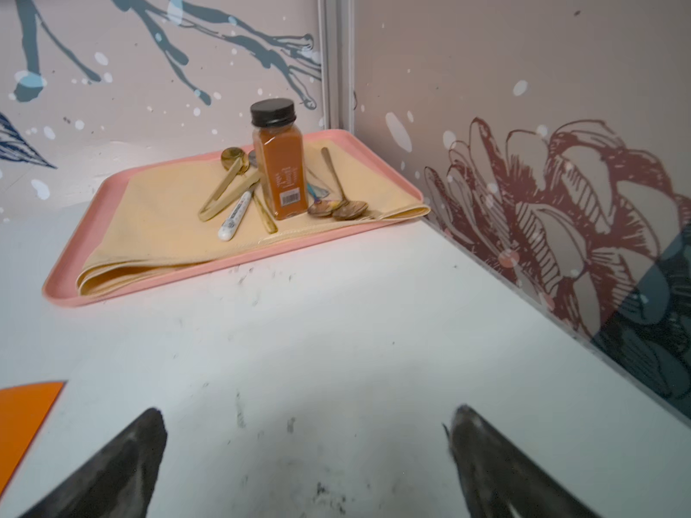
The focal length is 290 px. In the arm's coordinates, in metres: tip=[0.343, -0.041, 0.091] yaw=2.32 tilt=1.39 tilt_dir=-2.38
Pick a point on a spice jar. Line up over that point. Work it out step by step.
Spice jar: pixel (278, 161)
Spot straight below the gripper: (316, 505)
Error right in the image ≈ -0.030 m
Error up in the image ≈ 0.235 m
Image right, in the arm's axes = (cos(yaw), sin(yaw)) = (cos(2.32), sin(2.32)) = (-0.681, 0.732)
Image up, in the arm's axes = (-sin(yaw), cos(yaw)) = (-0.732, -0.681)
Move = error right · image right + error up · image up = -0.030 · (-0.681, 0.732) + 0.235 · (-0.732, -0.681) = (-0.152, -0.182) m
Goal = tip + move = (0.343, -0.041) + (-0.152, -0.182) = (0.191, -0.223) m
Distance to move = √((-0.152)² + (-0.182)²) = 0.237 m
Lined up before the move (within 0.02 m)? 0.237 ≥ 0.02, so no
